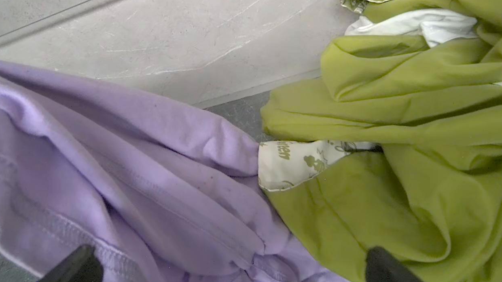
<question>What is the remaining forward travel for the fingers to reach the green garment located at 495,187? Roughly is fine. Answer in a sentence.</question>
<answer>The remaining forward travel before the fingers are even with the green garment located at 495,187 is 10 cm.</answer>
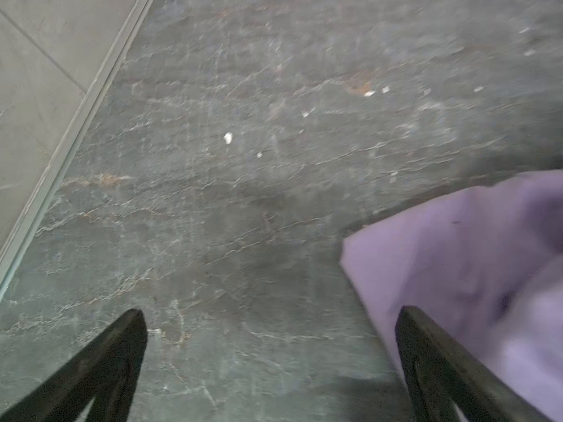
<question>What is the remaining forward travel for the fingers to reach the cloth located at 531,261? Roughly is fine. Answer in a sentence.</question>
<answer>The remaining forward travel before the fingers are even with the cloth located at 531,261 is 4 cm.</answer>
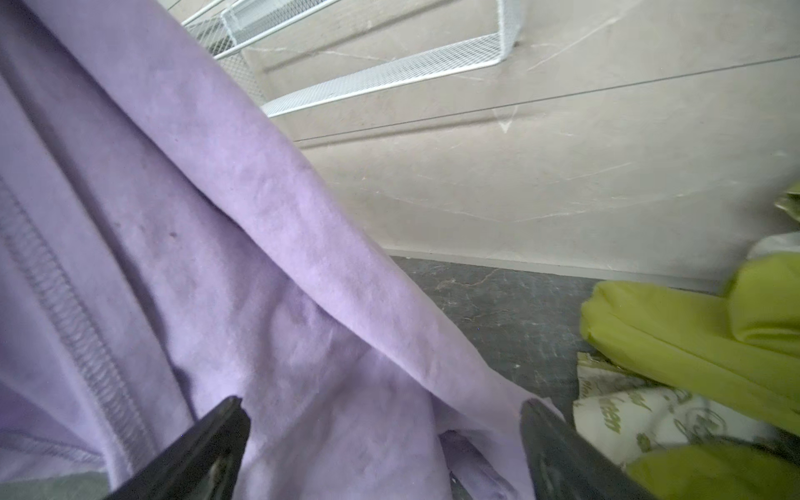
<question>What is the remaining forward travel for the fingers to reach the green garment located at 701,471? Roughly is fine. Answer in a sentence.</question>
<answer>The remaining forward travel before the fingers are even with the green garment located at 701,471 is 4 cm.</answer>
